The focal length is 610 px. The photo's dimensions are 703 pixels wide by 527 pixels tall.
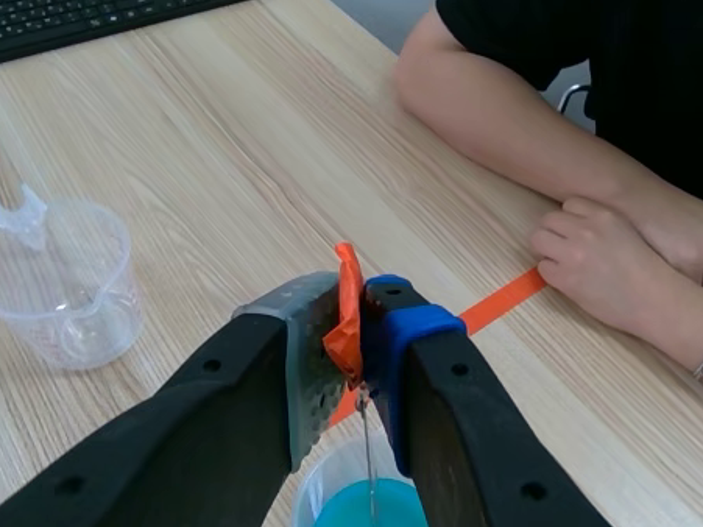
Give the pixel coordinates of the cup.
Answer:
[314, 512]

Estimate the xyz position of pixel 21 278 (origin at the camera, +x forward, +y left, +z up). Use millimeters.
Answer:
(424, 217, -10)

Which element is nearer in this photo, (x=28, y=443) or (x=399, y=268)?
(x=28, y=443)

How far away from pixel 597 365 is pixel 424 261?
160 mm

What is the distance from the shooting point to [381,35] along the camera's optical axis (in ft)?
3.034

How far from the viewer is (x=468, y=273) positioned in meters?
0.498

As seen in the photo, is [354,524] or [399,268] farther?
[399,268]

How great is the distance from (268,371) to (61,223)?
1.242ft

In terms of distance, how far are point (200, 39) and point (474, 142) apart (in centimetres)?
34.1

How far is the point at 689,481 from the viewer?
15.32 inches

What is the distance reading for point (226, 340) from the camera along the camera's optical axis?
9.8cm

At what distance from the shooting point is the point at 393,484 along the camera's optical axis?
361 mm

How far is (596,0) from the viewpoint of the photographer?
1.595ft

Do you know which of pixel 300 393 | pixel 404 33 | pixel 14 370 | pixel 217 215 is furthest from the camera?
pixel 404 33

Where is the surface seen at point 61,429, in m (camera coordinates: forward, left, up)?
(0.415, 0.189, -0.109)

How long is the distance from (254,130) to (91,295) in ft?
0.728

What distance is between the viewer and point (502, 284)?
491 millimetres

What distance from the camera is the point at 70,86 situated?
0.637 meters
